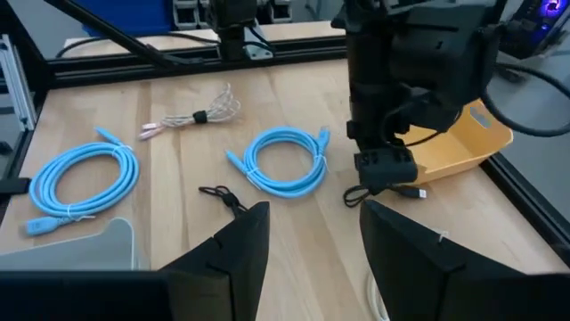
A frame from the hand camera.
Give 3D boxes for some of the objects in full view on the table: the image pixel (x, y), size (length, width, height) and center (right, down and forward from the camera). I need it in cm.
- coiled blue cable: [42, 187]; [15.8, 12.8, 1.9]; [-29.2, 3.4, 41.1] cm
- white cable bundle: [224, 107]; [18.1, 5.8, 1.8]; [-16.5, -7.7, 51.2] cm

